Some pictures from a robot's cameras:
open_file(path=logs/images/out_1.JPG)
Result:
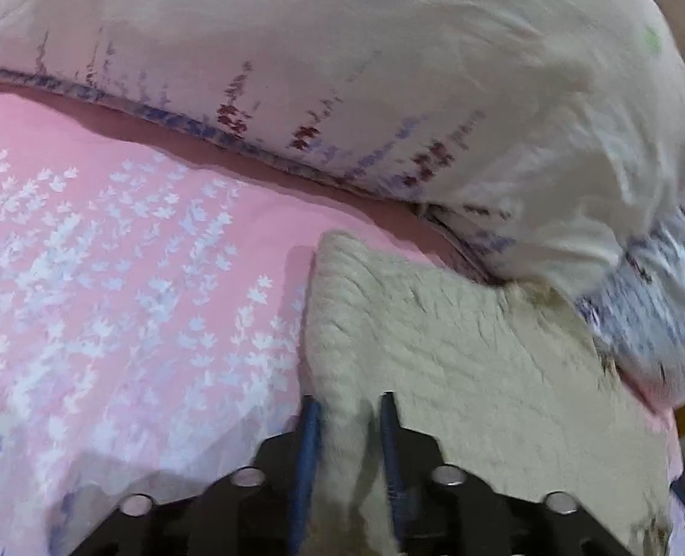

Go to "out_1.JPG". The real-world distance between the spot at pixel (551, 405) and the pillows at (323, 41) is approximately 25.5 centimetres.
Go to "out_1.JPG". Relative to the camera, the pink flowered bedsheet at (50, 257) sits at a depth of 11.5 centimetres.
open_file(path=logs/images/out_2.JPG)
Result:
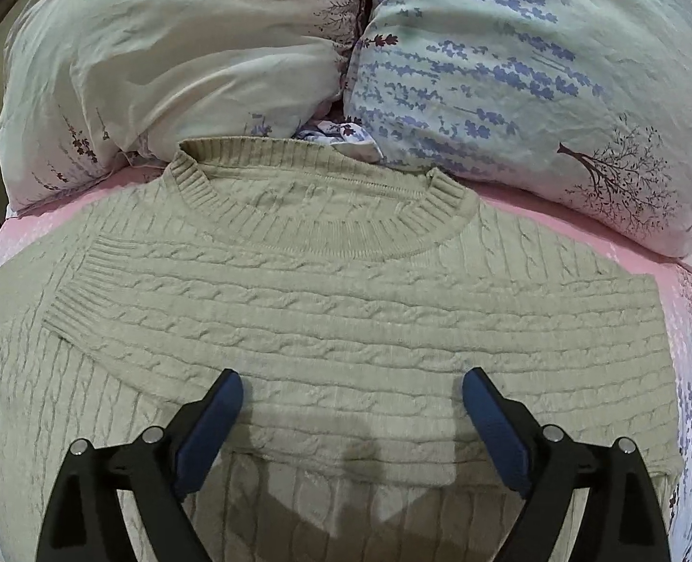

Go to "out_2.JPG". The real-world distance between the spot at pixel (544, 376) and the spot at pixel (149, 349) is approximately 19.8 centimetres.
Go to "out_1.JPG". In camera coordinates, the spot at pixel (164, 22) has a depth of 11.7 centimetres.
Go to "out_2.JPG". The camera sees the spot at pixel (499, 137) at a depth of 15.8 centimetres.
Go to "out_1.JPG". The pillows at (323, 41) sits 13.1 centimetres from the camera.
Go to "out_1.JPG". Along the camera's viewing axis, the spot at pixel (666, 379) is 34.0 centimetres out.
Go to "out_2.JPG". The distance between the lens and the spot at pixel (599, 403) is 10.4 centimetres.
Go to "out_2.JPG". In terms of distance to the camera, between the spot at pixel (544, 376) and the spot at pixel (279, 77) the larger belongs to the spot at pixel (279, 77).
